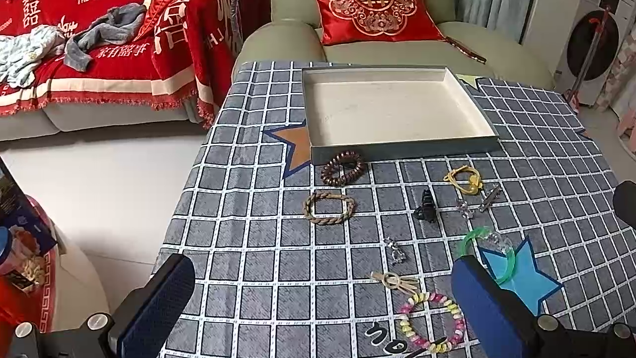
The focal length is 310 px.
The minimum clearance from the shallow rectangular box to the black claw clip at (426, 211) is 7.2 cm.
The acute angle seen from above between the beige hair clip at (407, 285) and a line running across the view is 20°.
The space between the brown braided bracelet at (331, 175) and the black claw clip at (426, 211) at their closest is 8.5 cm.
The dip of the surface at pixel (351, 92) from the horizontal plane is 2°.
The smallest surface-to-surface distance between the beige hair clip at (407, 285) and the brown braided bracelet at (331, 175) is 12.7 cm.
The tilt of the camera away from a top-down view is 40°.
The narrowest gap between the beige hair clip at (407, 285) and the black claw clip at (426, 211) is 7.2 cm.
